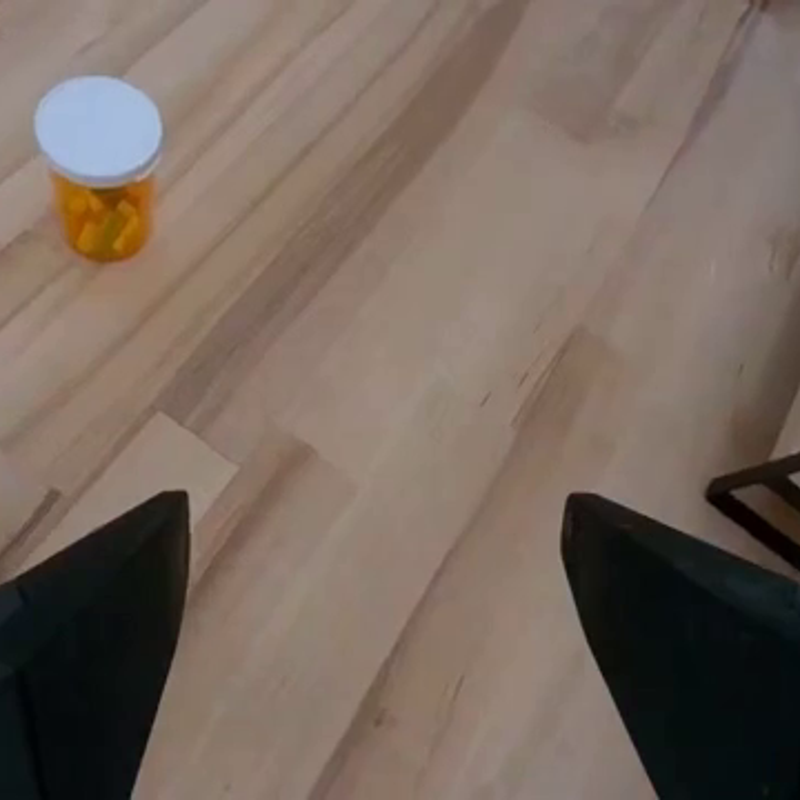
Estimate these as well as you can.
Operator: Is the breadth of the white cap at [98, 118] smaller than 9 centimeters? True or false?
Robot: True
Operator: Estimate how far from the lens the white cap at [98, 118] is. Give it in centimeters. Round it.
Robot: 26 centimeters
